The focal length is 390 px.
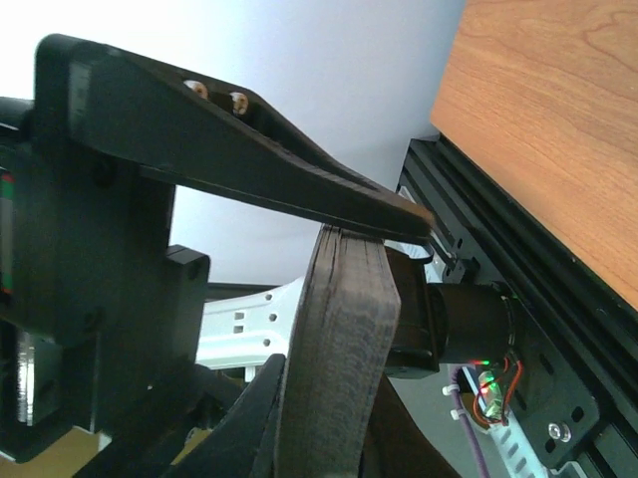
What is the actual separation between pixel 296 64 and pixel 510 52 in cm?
23.9

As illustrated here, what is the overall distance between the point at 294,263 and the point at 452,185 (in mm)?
309

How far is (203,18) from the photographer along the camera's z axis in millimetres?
428

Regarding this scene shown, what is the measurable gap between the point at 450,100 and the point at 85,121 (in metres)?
0.42

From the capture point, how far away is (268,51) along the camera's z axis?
45.4 cm

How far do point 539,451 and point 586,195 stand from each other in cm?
17.3

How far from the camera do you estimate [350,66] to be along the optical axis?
47.3cm

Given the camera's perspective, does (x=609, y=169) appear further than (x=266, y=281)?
No

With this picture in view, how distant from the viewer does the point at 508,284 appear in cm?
30.7

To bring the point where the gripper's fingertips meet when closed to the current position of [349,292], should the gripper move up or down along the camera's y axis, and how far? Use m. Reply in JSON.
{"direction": "up", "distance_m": 0.027}

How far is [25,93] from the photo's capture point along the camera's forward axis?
0.45 meters

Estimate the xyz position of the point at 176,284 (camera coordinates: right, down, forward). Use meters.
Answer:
(-0.049, 0.016, 0.133)

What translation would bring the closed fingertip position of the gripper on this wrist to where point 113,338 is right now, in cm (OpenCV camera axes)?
(-6.0, -0.5, 1.5)

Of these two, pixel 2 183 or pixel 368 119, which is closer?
pixel 2 183

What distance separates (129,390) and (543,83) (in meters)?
0.33

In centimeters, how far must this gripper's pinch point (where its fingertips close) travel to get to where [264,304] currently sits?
20.3

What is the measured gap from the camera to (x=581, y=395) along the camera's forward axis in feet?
0.77

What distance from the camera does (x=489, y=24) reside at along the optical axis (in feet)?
1.19

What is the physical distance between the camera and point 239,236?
2.003 feet

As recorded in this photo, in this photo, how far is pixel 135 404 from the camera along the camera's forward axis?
0.13m

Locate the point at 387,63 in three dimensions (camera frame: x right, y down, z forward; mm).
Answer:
(83, -214, 474)

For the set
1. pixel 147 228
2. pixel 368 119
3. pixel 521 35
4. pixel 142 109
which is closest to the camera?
pixel 142 109

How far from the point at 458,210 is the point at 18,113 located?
1.267ft

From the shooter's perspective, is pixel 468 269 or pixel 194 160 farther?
pixel 468 269

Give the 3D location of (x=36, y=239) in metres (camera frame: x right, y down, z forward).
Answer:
(-0.063, 0.000, 0.086)

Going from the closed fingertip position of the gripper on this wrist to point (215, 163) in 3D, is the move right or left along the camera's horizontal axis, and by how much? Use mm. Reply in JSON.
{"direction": "left", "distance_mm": 22}

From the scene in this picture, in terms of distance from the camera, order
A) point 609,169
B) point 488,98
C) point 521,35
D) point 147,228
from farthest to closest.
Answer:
1. point 488,98
2. point 521,35
3. point 609,169
4. point 147,228
